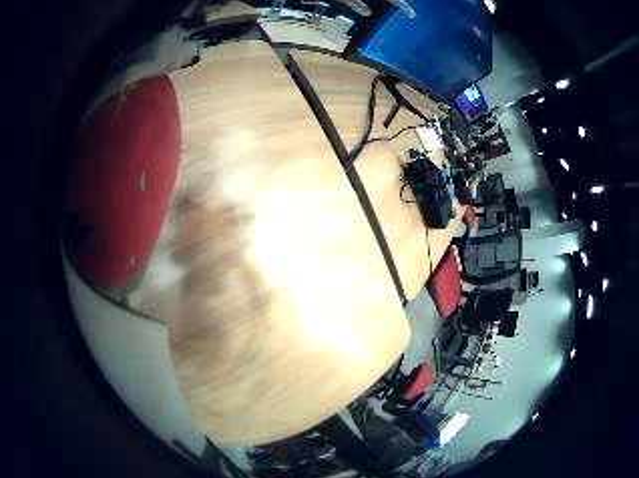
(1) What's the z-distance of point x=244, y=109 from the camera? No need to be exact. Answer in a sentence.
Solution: Point x=244, y=109 lies at roughly 14 cm from the camera.
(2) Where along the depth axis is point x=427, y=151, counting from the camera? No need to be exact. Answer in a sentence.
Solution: The distance between the camera and point x=427, y=151 comes out to 40 cm.
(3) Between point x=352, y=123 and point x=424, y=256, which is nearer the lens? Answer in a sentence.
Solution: In this photo, of point x=424, y=256 and point x=352, y=123, the one closer to the camera is point x=352, y=123.
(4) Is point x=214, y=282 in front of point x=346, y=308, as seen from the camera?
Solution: Yes
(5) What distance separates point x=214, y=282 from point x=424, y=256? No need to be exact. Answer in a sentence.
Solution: From point x=214, y=282 to point x=424, y=256 it is 44 cm.
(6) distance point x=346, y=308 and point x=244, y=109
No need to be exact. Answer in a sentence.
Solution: Measured in 3D, the distance from point x=346, y=308 to point x=244, y=109 is 30 cm.
